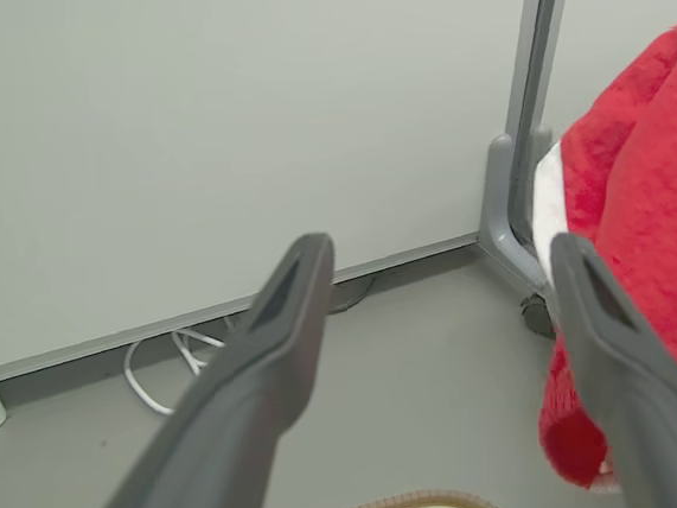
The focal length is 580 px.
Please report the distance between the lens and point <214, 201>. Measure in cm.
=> Estimated at 68.8 cm.
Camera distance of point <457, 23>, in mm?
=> Around 674 mm.
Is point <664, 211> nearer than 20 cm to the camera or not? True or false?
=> True.
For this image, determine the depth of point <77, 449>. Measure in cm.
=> That's 70.4 cm.
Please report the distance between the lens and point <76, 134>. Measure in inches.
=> 23.5 in or so.
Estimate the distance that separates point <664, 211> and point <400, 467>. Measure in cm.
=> Straight line: 55.2 cm.
